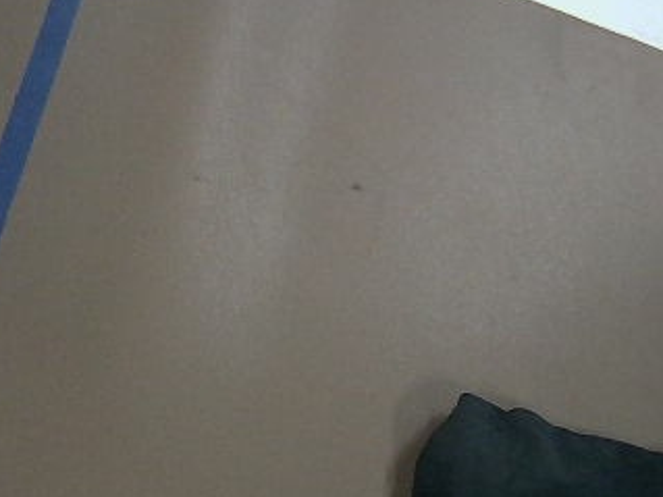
Depth to point [362, 408], please. [cm] Leave out the unit.
33.8
Depth reading at point [302, 352], in cm? Leave out the unit.
33.7
Taking 20 cm as the threshold, is point [84, 271] beyond it from the camera? Return a boolean.
true
What's the 3D distance point [165, 481] to point [474, 456], in cm? Leave out the unit.
10.4
